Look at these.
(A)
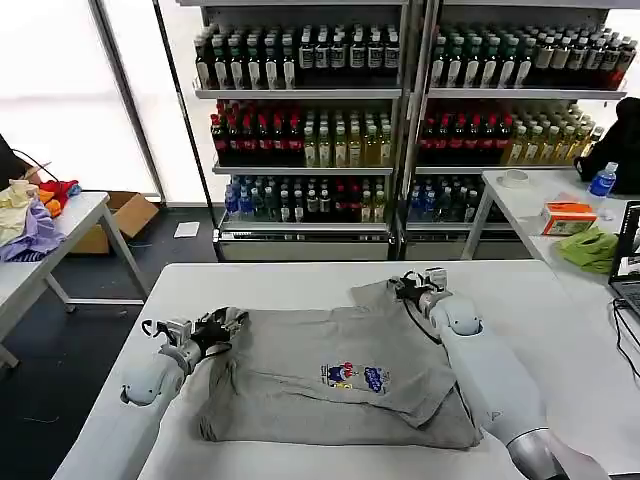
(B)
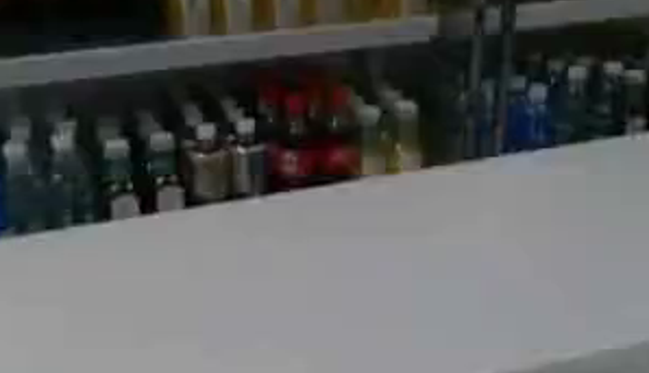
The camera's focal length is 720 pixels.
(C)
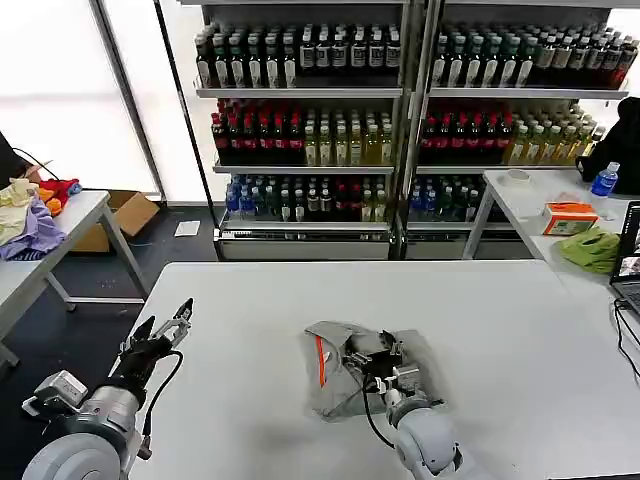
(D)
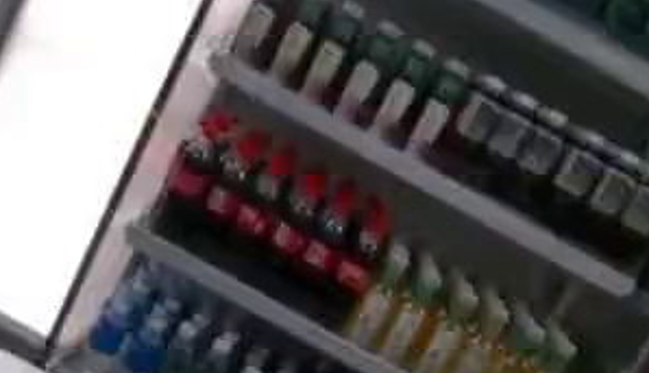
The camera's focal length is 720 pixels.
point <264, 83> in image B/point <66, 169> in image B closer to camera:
point <66, 169> in image B
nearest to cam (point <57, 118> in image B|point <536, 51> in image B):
point <57, 118> in image B
